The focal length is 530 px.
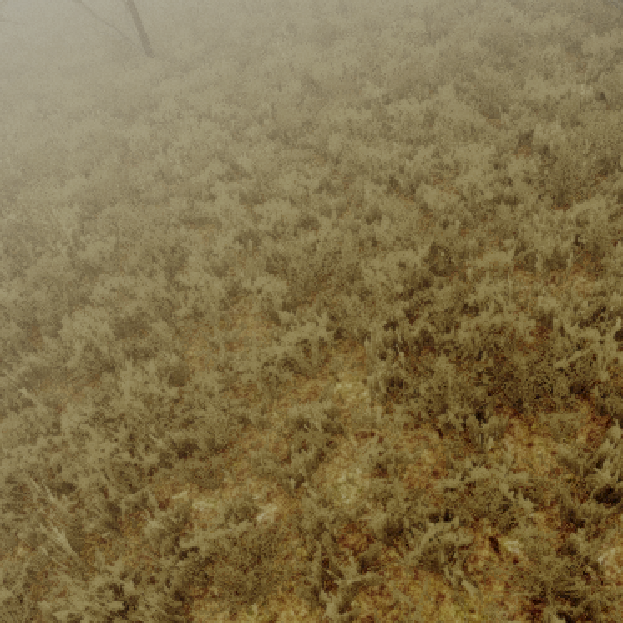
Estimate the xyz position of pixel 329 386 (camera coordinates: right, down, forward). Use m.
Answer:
(0.18, 0.67, 4.73)

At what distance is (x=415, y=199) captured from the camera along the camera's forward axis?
6984 mm

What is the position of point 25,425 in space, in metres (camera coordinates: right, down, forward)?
(-2.50, 1.01, 4.93)

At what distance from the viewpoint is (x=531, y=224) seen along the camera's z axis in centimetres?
589

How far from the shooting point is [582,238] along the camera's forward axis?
550 cm

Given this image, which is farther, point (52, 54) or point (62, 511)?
point (52, 54)

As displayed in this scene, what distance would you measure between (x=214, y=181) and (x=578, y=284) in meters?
5.18

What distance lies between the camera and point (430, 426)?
4.52m

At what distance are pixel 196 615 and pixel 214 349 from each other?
2.66m

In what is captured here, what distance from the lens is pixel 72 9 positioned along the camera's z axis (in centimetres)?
1863

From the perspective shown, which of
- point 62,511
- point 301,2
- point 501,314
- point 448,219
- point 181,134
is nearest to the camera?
point 62,511

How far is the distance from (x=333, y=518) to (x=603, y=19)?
32.5ft

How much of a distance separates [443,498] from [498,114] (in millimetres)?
6318

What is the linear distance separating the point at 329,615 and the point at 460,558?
0.95 m

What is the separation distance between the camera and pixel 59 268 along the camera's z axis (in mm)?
6477

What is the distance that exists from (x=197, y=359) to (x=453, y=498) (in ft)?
10.2

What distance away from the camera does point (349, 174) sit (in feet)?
24.3

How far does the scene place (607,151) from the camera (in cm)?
631

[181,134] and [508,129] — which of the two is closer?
[508,129]

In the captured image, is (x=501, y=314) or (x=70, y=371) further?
(x=70, y=371)

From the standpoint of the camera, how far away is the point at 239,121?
952 centimetres

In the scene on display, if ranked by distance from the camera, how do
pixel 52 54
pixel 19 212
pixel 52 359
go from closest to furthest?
pixel 52 359 → pixel 19 212 → pixel 52 54

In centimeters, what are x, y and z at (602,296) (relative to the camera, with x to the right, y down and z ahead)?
(269, -14, 473)
